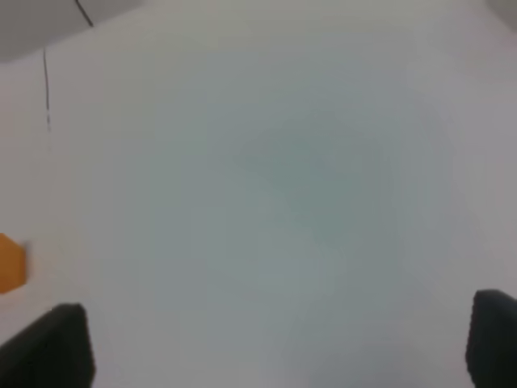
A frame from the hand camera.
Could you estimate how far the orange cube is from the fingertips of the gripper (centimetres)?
30.8 cm
